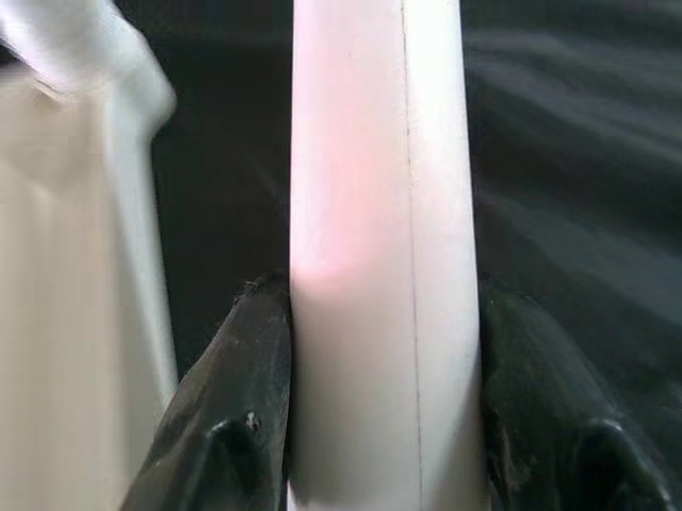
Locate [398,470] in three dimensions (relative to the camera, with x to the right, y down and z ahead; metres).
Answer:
(0.009, 0.034, 0.067)

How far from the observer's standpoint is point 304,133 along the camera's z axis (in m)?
0.08

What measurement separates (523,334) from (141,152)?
19.6 centimetres

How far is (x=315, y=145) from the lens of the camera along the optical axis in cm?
7.9

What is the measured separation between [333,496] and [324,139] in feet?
0.20

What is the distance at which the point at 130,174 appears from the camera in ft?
0.63

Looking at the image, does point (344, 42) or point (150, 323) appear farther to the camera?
point (150, 323)

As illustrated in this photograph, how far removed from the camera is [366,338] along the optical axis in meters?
0.07

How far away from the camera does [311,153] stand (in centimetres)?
7.9

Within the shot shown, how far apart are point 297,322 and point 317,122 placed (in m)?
0.04

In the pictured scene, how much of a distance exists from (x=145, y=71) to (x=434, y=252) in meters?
0.19

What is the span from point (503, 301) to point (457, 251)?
0.01m

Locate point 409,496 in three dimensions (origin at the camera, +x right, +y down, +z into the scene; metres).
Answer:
(0.011, 0.039, 0.067)

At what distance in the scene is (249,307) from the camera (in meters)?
0.07

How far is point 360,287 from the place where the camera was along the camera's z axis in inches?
2.82

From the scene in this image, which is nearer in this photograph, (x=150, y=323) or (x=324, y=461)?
(x=324, y=461)

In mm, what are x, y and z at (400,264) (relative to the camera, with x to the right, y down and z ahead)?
(10, 2, 71)

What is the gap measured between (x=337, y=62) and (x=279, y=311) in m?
0.05

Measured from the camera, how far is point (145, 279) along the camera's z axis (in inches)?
6.59

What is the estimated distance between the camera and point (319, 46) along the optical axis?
0.08 metres

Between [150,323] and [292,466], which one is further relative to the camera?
[150,323]
